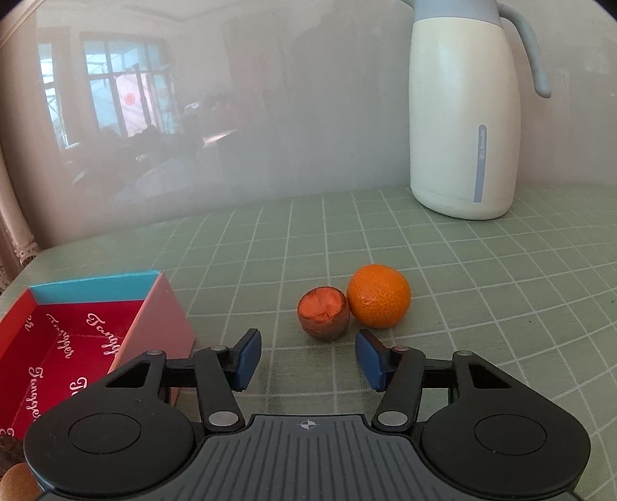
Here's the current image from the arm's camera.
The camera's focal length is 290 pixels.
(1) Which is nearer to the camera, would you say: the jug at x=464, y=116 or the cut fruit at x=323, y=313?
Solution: The cut fruit.
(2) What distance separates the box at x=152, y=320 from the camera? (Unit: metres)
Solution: Approx. 0.136 m.
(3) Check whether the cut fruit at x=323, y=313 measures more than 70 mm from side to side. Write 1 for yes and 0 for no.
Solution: 0
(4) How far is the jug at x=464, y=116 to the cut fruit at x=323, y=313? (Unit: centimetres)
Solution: Approx. 22.1 cm.
